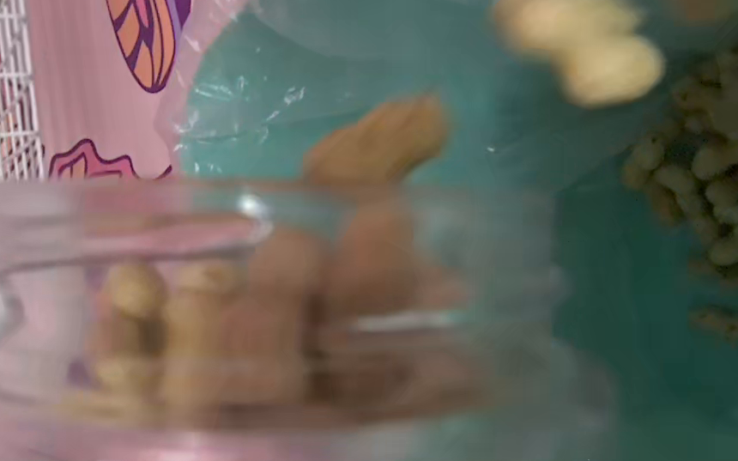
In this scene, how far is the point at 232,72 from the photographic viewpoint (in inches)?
7.30

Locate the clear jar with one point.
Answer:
(226, 431)

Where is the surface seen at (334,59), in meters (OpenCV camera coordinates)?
(-0.013, -0.051, 0.186)

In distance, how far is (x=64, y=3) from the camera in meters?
0.299

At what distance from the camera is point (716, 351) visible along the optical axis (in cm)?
31.3

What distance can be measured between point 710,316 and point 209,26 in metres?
0.256

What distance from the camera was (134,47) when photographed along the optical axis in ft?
1.070

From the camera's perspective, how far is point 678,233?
1.039 ft

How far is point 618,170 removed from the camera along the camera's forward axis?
0.320 metres

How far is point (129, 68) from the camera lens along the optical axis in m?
0.324

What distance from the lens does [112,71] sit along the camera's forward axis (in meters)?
0.317

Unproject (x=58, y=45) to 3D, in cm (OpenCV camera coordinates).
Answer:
(-17.6, -9.9, 29.6)
